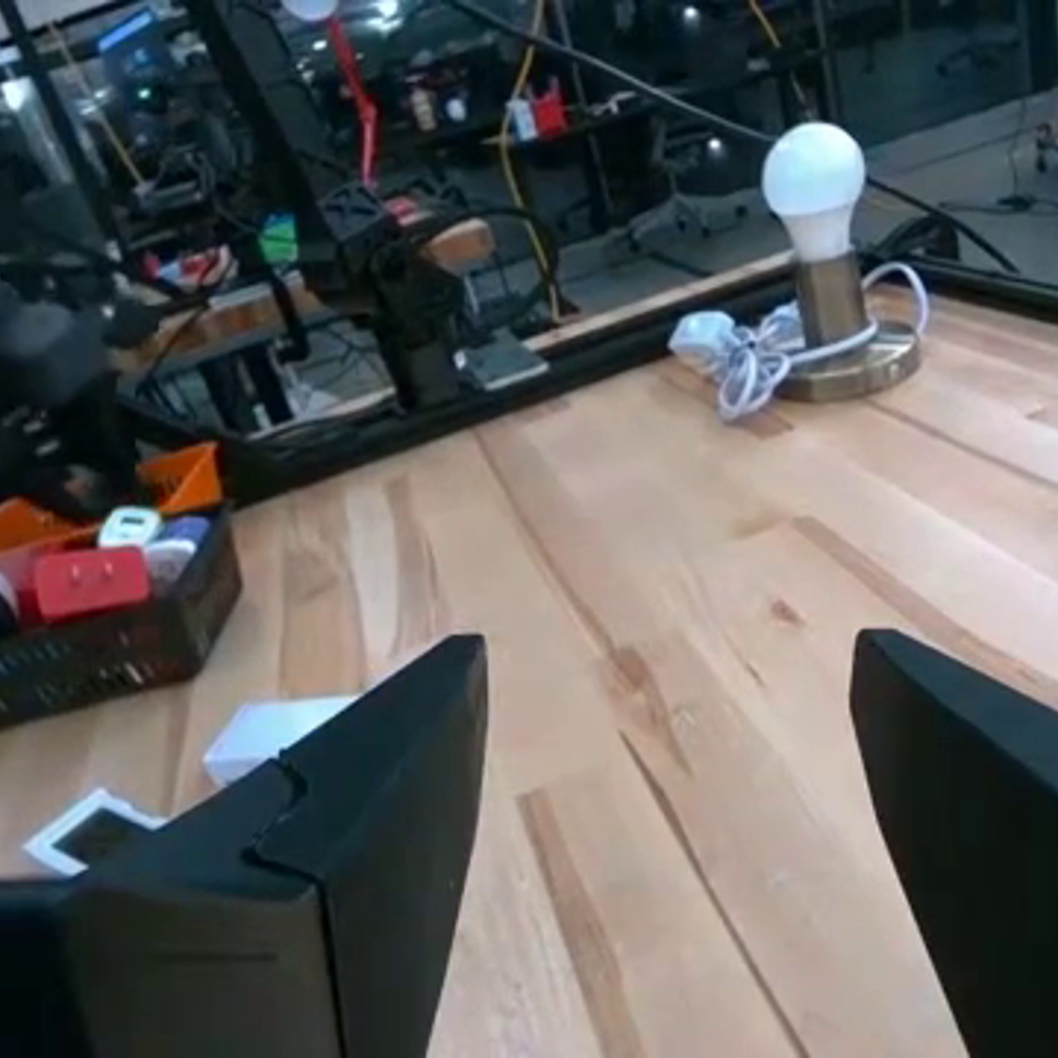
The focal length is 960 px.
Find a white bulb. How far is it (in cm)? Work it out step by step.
Pixel: (818, 163)
Opposite edges: (800, 256), (822, 126)
Apparent size = √((822 − 800)² + (256 − 126)²) = 132 px
Actual size ≈ 7.7 cm
Depth = focal length × actual size / apparent size = 960 × 7.7 / 132 = 56.0 cm
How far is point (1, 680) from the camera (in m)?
0.457
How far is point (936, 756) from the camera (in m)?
0.085
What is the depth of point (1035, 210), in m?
3.774
